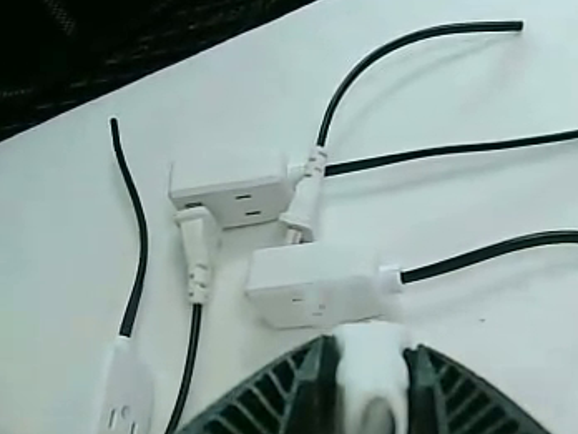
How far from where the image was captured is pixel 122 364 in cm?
28.7

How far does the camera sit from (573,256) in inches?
10.23

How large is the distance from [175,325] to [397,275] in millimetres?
100

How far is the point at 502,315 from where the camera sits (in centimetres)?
25.8

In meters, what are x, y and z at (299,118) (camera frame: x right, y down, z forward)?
(0.005, -0.046, 0.356)

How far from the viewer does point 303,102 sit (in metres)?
0.36

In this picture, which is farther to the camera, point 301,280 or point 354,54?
point 354,54

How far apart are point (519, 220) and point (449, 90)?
0.08 metres

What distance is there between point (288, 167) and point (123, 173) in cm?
9.8

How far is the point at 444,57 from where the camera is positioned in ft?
1.13

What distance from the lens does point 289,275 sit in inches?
10.54

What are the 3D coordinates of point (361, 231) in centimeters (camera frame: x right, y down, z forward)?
(2.9, 0.6, 30.4)

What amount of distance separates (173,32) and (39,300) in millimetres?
300

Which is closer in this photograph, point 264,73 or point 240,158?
point 240,158

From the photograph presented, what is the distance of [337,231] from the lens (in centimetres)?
30.9

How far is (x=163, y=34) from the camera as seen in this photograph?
1.959 feet

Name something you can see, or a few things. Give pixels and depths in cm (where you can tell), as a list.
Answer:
- loose white socket [306, 291]: 26.8 cm
- small white two-prong plug [372, 379]

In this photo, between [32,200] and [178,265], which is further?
[32,200]
